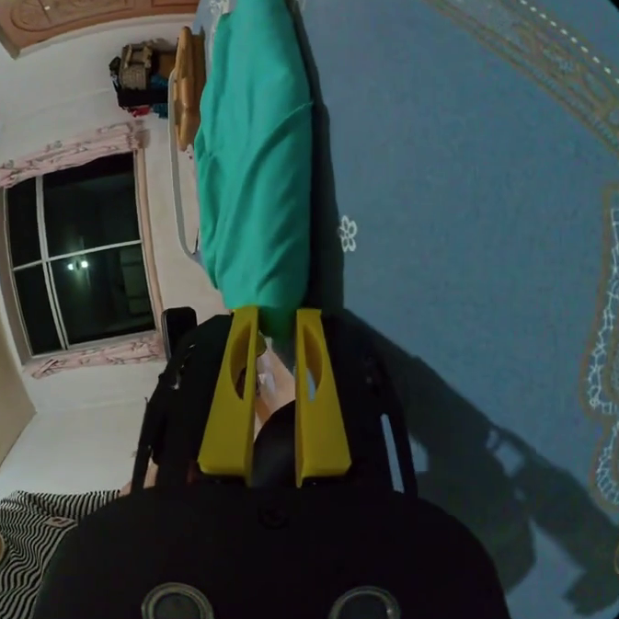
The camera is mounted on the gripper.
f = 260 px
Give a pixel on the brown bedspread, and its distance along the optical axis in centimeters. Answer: not in the image
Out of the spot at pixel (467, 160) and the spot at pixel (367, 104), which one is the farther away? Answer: spot at pixel (367, 104)
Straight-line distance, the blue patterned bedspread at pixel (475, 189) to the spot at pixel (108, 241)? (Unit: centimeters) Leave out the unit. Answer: 475.1
